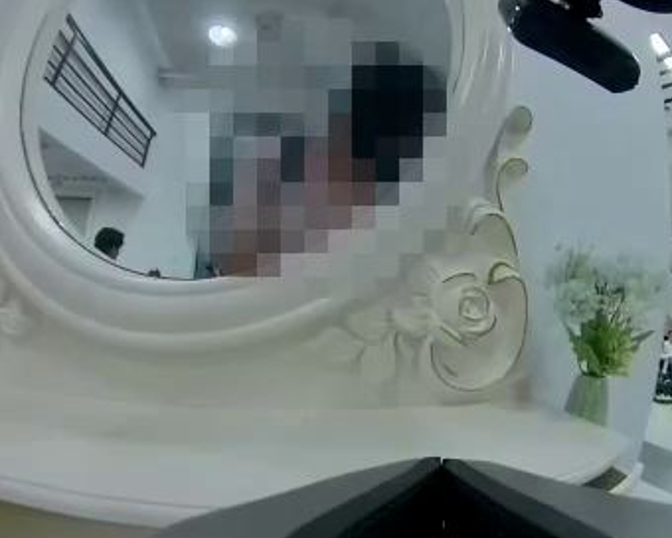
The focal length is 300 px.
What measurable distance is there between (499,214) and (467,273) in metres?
0.068

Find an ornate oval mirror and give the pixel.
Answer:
(145,46)

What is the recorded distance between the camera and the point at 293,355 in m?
0.239

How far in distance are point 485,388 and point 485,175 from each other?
0.692ft

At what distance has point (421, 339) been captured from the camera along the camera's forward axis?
0.243m

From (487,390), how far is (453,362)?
53 millimetres

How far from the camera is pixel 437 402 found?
24.7 cm

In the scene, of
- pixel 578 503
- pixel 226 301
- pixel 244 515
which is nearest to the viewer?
pixel 578 503

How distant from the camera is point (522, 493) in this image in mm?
56

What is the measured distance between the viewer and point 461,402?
0.247 metres

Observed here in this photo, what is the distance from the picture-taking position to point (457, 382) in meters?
0.244

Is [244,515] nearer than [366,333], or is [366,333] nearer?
[244,515]

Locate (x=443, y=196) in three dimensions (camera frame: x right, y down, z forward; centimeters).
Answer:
(9.0, -6.5, 24.8)

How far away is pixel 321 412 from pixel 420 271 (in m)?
0.147

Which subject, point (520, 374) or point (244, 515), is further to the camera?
point (520, 374)

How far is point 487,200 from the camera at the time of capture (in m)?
0.255

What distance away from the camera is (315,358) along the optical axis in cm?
24.0

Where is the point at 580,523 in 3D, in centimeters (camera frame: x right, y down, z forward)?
(5.1, 5.9, 3.7)
